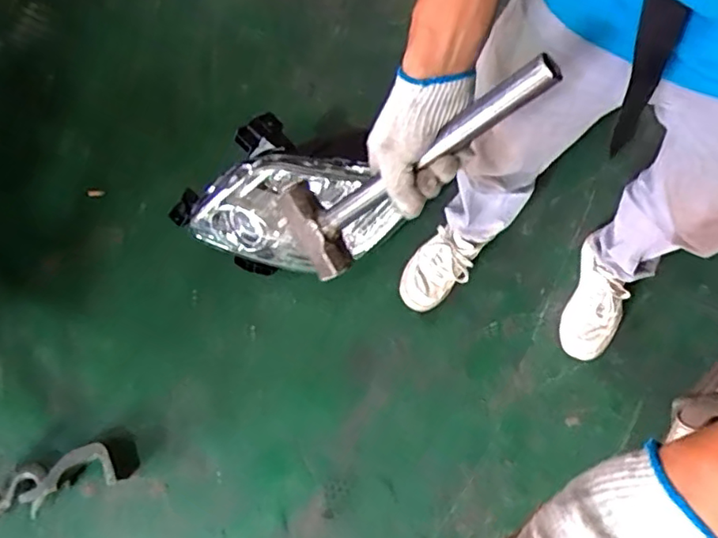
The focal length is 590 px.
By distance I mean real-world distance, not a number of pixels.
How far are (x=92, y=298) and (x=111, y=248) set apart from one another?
0.408 feet

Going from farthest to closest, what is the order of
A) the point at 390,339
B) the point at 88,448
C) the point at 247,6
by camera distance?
the point at 247,6, the point at 390,339, the point at 88,448

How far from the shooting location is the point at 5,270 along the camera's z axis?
126.5cm

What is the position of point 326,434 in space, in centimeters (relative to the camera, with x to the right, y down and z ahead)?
(-6.5, 33.8, 120.8)

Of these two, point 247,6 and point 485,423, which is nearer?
point 485,423

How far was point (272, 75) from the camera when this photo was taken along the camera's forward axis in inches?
54.91

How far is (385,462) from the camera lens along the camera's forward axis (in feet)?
3.907

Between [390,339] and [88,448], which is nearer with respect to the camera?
[88,448]

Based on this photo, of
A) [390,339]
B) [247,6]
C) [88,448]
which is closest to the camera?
[88,448]

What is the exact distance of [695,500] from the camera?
0.952 feet

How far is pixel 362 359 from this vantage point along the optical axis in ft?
4.123

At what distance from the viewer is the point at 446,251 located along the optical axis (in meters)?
1.198

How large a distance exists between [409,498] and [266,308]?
479 millimetres

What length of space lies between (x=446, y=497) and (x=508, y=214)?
555 millimetres

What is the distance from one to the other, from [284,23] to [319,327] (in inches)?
29.28

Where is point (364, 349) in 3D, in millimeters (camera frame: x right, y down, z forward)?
(13, 172, 1265)

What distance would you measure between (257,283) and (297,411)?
0.289 m

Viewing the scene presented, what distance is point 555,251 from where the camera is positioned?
1.280 metres

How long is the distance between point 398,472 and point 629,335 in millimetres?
548

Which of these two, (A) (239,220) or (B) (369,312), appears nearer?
(A) (239,220)

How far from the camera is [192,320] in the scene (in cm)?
130.6

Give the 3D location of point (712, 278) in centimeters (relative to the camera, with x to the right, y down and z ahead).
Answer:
(72.8, 2.0, 121.6)

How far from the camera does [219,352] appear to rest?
122.2 centimetres
